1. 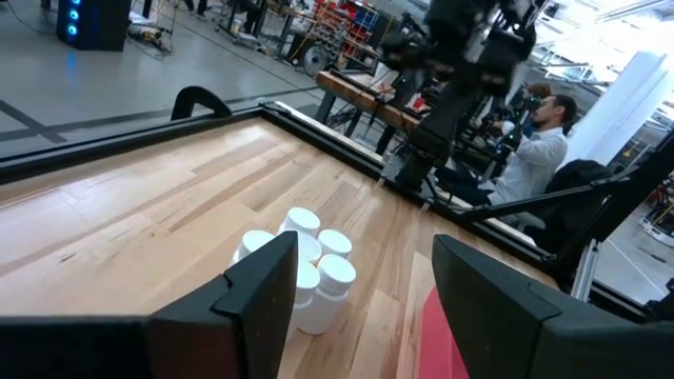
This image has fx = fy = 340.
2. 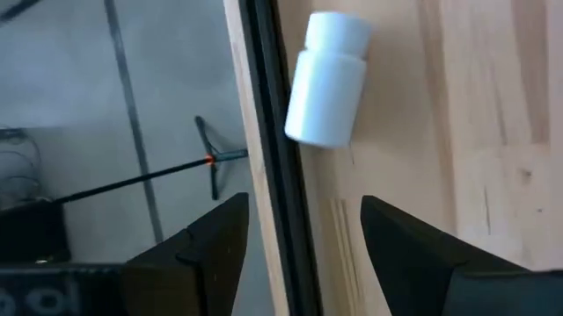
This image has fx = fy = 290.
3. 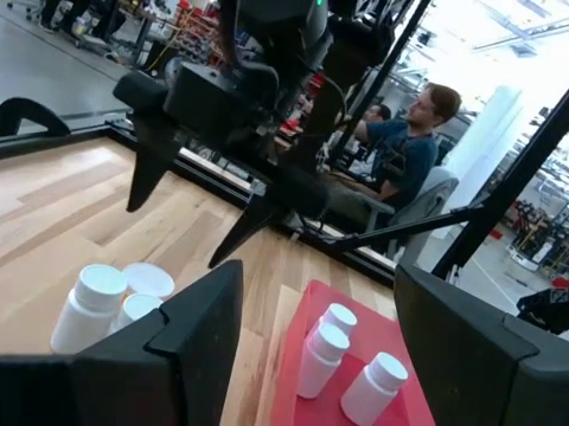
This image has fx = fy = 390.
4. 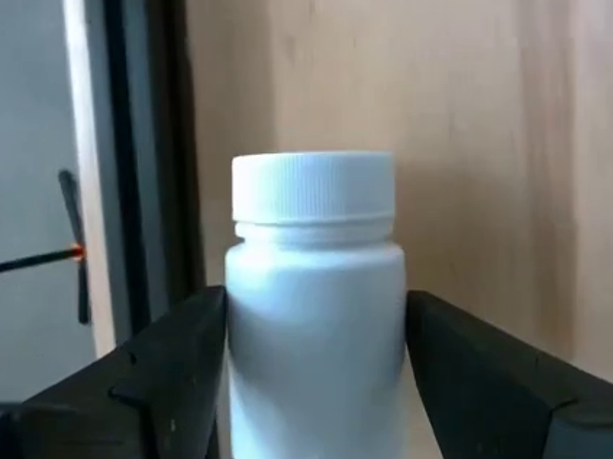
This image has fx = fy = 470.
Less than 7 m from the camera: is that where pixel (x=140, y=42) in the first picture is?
Yes

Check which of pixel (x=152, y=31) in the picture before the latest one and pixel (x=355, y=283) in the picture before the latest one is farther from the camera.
Pixel (x=152, y=31) in the picture before the latest one

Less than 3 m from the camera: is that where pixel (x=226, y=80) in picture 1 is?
No

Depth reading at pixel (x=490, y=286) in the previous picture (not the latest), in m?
3.72 m

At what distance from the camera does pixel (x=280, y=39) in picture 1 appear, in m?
4.75 m

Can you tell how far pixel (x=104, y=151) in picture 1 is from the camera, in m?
0.41 m

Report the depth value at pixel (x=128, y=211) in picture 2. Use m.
1.73 m

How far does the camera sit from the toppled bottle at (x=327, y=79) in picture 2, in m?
0.15 m

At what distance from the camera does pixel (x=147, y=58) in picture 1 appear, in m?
3.36 m

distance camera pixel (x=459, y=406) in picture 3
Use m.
0.07 m

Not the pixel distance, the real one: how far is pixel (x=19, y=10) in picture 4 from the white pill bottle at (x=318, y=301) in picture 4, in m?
1.60 m

